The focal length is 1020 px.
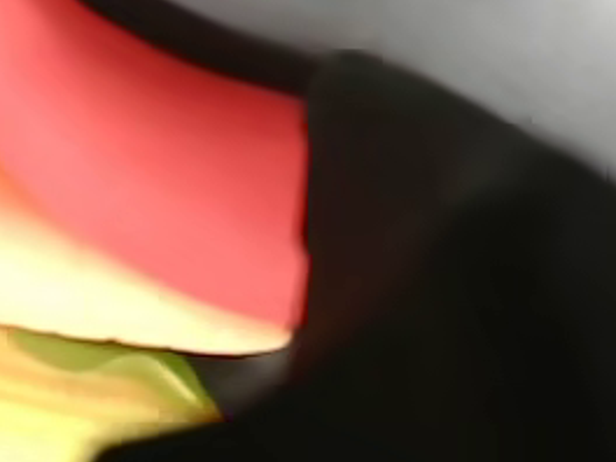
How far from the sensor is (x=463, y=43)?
180 mm

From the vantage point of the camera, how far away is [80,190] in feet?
0.597

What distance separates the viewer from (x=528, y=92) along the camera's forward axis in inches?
7.21

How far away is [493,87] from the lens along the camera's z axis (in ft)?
0.605

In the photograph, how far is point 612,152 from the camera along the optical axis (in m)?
0.186

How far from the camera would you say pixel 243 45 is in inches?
7.58

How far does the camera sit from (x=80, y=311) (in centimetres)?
20.8
